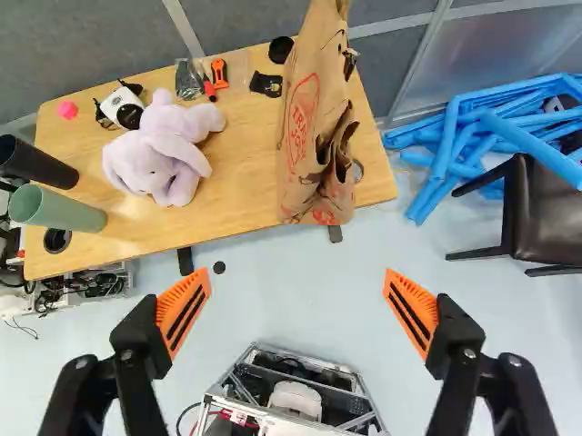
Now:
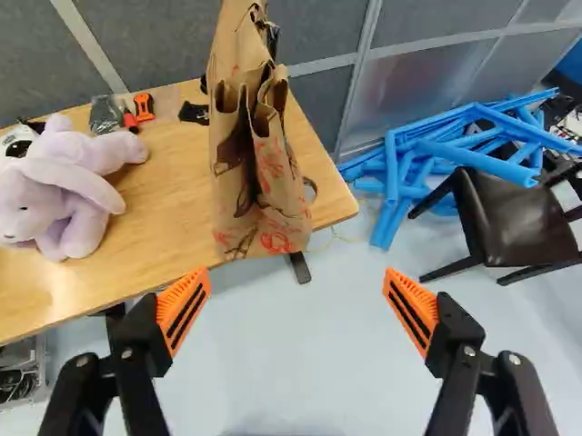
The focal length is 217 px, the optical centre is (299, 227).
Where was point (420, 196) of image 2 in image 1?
[470, 176]
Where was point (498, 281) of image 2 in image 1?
[527, 271]
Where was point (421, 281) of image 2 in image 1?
[448, 258]
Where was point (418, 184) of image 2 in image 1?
[472, 163]
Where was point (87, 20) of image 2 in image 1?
out of view
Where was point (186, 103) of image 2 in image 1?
[256, 72]
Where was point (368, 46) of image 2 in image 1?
[448, 6]
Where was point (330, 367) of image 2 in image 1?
[346, 313]
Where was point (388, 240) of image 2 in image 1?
[425, 215]
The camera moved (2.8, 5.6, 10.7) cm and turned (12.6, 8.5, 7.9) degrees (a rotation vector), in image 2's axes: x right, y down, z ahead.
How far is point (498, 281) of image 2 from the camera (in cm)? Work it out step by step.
In image 1: (527, 271)
Lens distortion: too large to triangulate
Depth ≈ 113.5 cm
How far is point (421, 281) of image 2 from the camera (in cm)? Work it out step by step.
In image 1: (448, 258)
Lens distortion: small
Without the rotation = (448, 258) rotated by (-12.6, -8.5, -7.9) degrees = (416, 286)
Shift in x = 416 − 421 = -5 px, too small to triangulate
Depth ≈ 111.5 cm
